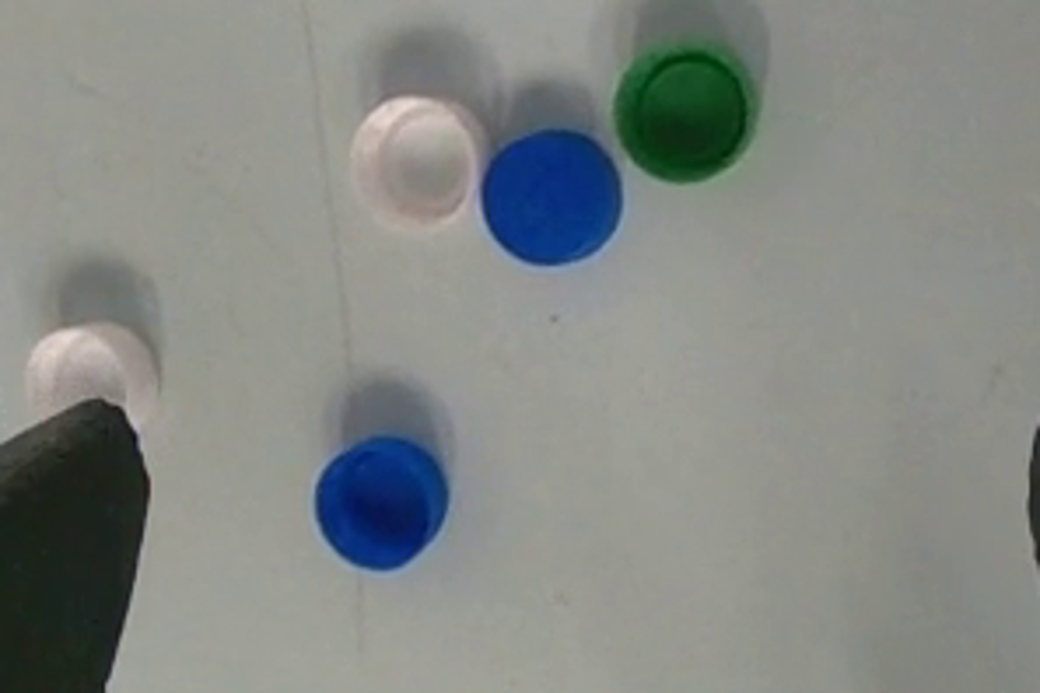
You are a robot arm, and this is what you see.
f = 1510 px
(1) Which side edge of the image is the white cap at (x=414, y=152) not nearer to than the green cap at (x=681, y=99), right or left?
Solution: right
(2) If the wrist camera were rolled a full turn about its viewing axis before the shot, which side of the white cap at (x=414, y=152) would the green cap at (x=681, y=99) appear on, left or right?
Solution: right
